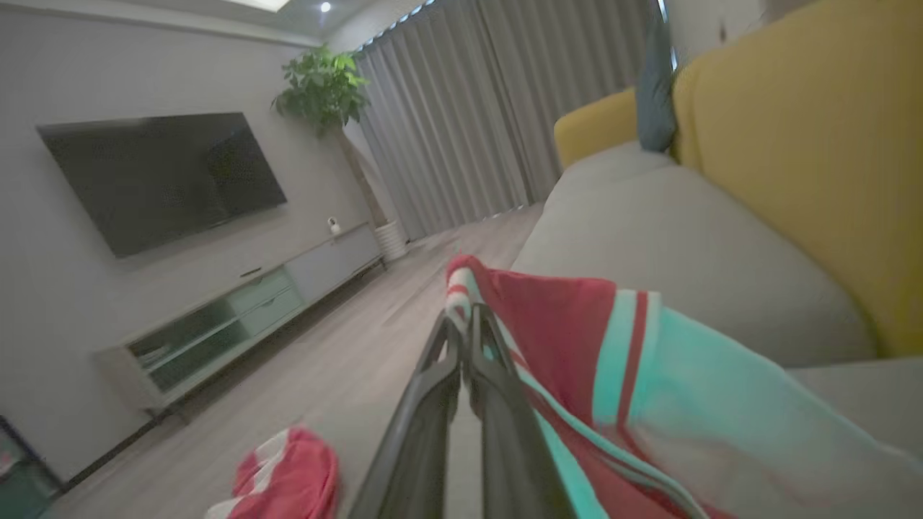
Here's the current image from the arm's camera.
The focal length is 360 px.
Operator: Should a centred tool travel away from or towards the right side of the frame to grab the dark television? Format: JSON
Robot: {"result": "away from"}
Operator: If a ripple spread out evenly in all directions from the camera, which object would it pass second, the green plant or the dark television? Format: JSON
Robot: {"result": "the green plant"}
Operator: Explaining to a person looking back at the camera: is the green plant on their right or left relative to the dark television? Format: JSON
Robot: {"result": "left"}
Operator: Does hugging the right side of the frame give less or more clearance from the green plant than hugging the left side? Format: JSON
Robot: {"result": "more"}
